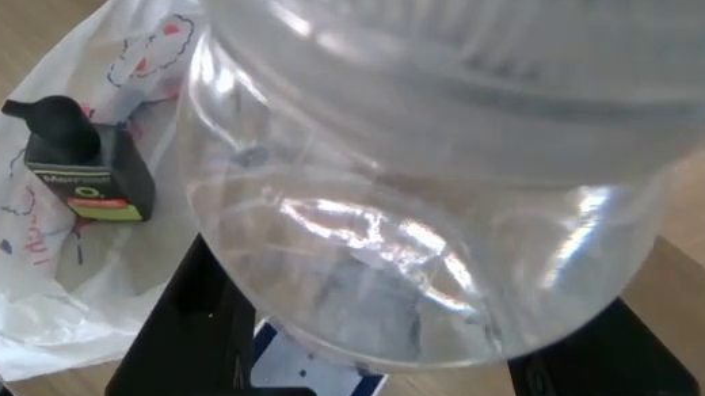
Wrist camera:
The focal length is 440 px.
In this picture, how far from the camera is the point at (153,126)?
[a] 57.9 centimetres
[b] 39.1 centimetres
[b]
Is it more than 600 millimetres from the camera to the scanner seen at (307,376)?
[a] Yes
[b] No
[b]
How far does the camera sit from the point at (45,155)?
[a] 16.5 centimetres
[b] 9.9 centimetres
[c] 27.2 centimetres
[c]
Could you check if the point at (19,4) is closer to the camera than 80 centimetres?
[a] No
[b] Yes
[b]
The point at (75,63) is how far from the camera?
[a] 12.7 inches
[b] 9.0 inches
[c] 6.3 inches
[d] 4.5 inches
[a]
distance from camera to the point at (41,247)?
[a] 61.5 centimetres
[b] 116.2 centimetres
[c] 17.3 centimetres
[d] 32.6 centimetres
[d]
